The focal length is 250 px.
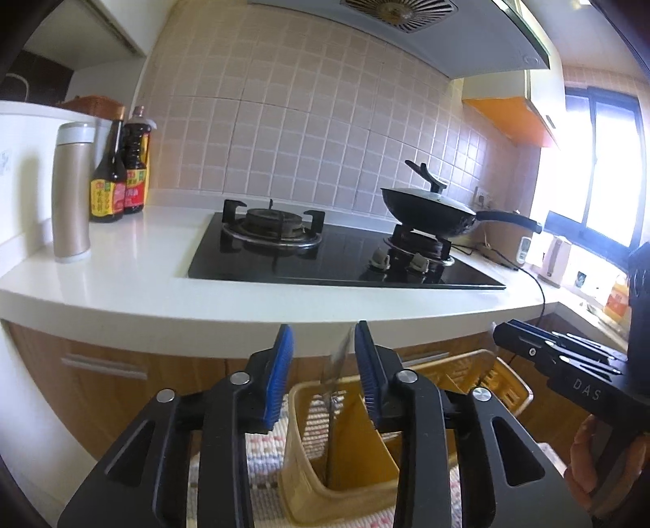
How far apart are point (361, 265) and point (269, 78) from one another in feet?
2.16

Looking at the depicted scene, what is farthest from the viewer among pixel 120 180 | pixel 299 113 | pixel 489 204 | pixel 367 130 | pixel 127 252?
pixel 489 204

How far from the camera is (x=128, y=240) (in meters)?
0.35

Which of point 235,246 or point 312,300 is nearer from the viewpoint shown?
point 312,300

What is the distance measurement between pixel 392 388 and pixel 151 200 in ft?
2.72

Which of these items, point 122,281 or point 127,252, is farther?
point 127,252

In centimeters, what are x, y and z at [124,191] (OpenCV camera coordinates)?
(-48.7, -18.9, 44.0)

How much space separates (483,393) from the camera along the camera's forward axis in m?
0.06

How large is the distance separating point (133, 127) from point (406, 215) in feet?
2.52

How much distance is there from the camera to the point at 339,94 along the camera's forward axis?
69.9 centimetres

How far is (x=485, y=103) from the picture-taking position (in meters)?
0.76

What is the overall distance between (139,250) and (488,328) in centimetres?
65.7

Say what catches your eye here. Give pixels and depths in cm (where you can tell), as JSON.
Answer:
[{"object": "slotted beige basket", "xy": [487, 365], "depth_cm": 18.3}, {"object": "beige plastic utensil caddy", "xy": [302, 479]}, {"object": "thermos", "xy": [73, 191]}, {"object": "thin metal utensil", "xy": [331, 407], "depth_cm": 14.5}, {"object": "black gas hob", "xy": [325, 259], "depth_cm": 45.0}, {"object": "lidded wok", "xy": [427, 206], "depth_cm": 55.9}]

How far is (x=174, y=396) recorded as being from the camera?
6.3 cm

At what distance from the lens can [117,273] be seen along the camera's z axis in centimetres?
24.3

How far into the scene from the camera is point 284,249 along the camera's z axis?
0.45 metres

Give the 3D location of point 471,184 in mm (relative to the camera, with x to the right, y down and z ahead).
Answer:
(717, -415, 1023)

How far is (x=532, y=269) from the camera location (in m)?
1.10
